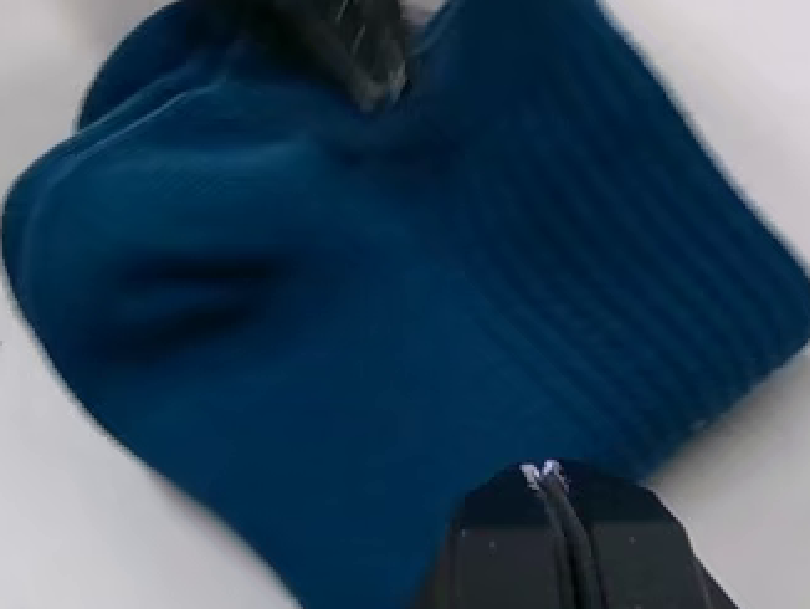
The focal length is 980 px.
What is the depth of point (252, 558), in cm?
13.0
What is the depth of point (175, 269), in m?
0.130
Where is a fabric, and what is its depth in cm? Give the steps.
Location: (334, 311)
Opposite edges: (125, 443), (645, 68)
Size in pixels = √((645 − 125)² + (443 − 68)²) = 641 px
True size ≈ 8.8 cm
Depth = focal length × true size / size in pixels = 980 × 8.8 / 641 = 13.5 cm
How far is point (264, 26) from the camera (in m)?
0.141
